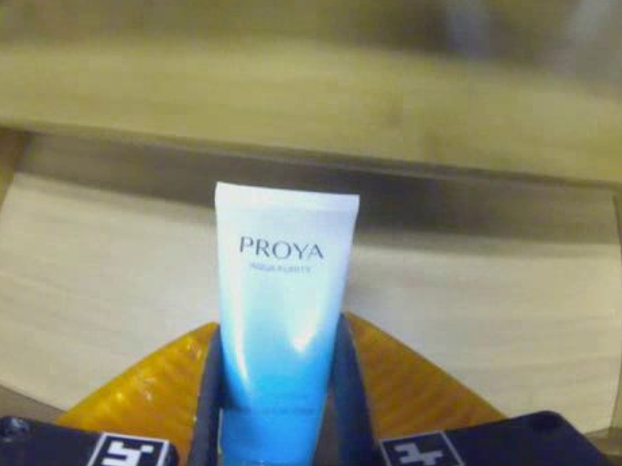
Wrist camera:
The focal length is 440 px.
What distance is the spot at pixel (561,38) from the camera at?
19 centimetres.

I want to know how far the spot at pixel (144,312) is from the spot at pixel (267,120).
17 centimetres.

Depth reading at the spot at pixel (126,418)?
8 centimetres.

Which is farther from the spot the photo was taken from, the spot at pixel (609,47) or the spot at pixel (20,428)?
The spot at pixel (609,47).

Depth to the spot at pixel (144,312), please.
26 centimetres.

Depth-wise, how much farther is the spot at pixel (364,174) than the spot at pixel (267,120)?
12 centimetres.

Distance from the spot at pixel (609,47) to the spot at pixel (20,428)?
32 centimetres.

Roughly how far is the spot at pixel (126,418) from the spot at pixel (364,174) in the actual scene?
25 centimetres.

